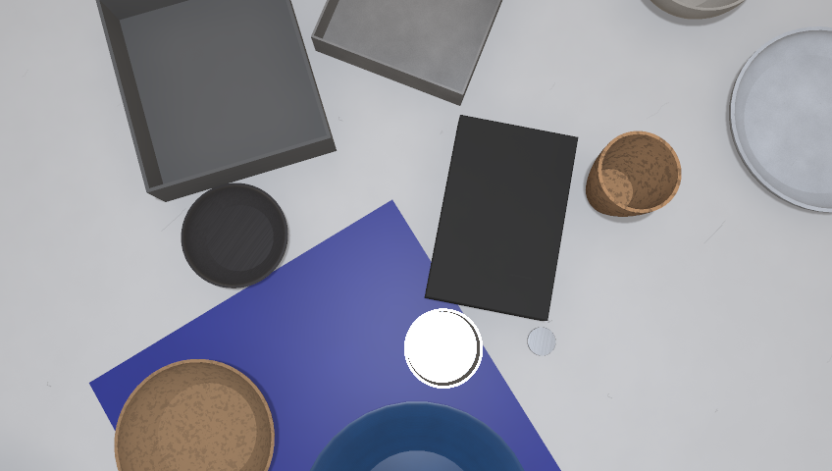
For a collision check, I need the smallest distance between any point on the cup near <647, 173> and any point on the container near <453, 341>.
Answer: approx. 5.0 inches
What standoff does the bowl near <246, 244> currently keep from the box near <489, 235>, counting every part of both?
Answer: approx. 4.3 inches
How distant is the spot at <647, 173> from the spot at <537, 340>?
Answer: approx. 6.0 inches
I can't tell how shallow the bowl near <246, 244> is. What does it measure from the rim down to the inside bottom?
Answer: approx. 0.7 inches
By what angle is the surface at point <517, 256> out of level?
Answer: approx. 0 deg
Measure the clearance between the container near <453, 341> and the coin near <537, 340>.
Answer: approx. 1.5 inches
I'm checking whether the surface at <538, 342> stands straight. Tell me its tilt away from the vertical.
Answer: approx. 90 deg
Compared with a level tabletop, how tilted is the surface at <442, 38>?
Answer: approx. 0 deg
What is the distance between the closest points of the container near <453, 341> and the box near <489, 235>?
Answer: approx. 0.2 inches
